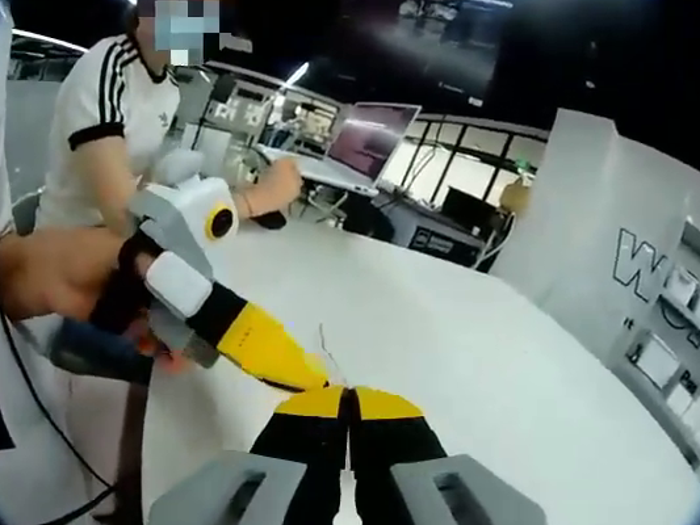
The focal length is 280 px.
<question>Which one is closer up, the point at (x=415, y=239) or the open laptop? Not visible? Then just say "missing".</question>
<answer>the open laptop</answer>
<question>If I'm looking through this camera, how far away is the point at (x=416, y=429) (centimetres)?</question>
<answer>It's roughly 7 centimeters from the lens.</answer>
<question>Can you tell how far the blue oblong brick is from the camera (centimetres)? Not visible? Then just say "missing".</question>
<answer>missing</answer>
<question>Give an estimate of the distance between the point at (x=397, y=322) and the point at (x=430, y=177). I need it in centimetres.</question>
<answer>They're about 469 centimeters apart.</answer>
